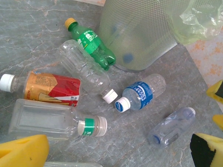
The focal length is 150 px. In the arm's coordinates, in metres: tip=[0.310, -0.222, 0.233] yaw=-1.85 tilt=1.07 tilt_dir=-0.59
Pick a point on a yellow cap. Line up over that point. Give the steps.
Yellow cap: at (69, 23)
Where the gripper would land: (60, 161)
Gap right in the image ≈ -0.044 m, after correcting for the viewing angle (in raw pixels, the point is right of the landing spot)
Gap up in the image ≈ 0.308 m
Image right, in the arm's axes = (cos(yaw), sin(yaw)) = (cos(-1.85), sin(-1.85)) = (-0.276, -0.961)
Image up, in the arm's axes = (-sin(yaw), cos(yaw)) = (0.961, -0.276)
Move = gap right × image right + gap up × image up = -0.044 × (-0.276, -0.961) + 0.308 × (0.961, -0.276) = (0.308, -0.043) m
Goal = tip + move = (0.310, -0.222) + (0.308, -0.043) = (0.618, -0.265) m
Length of the move = √(0.308² + (-0.043)²) = 0.311 m
Lined up to begin with (within 0.02 m)? 0.311 ≥ 0.02, so no
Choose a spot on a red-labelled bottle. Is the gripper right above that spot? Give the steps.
Red-labelled bottle: at (48, 89)
Where the gripper would land: (60, 161)
Gap right in the image ≈ -0.050 m
Gap up in the image ≈ 0.108 m
Image right, in the arm's axes = (cos(yaw), sin(yaw)) = (cos(-1.85), sin(-1.85)) = (-0.276, -0.961)
Image up, in the arm's axes = (-sin(yaw), cos(yaw)) = (0.961, -0.276)
Move = gap right × image right + gap up × image up = -0.050 × (-0.276, -0.961) + 0.108 × (0.961, -0.276) = (0.118, 0.018) m
Goal = tip + move = (0.310, -0.222) + (0.118, 0.018) = (0.428, -0.204) m
Length of the move = √(0.118² + 0.018²) = 0.119 m
Lined up (within 0.02 m)? 0.119 ≥ 0.02, so no
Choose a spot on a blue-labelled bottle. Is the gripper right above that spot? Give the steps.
Blue-labelled bottle: at (142, 92)
Where the gripper would land: (60, 161)
Gap right in the image ≈ 0.146 m
Gap up in the image ≈ 0.144 m
Image right, in the arm's axes = (cos(yaw), sin(yaw)) = (cos(-1.85), sin(-1.85)) = (-0.276, -0.961)
Image up, in the arm's axes = (-sin(yaw), cos(yaw)) = (0.961, -0.276)
Move = gap right × image right + gap up × image up = 0.146 × (-0.276, -0.961) + 0.144 × (0.961, -0.276) = (0.098, -0.180) m
Goal = tip + move = (0.310, -0.222) + (0.098, -0.180) = (0.408, -0.402) m
Length of the move = √(0.098² + (-0.180)²) = 0.205 m
Lined up (within 0.02 m)? 0.205 ≥ 0.02, so no
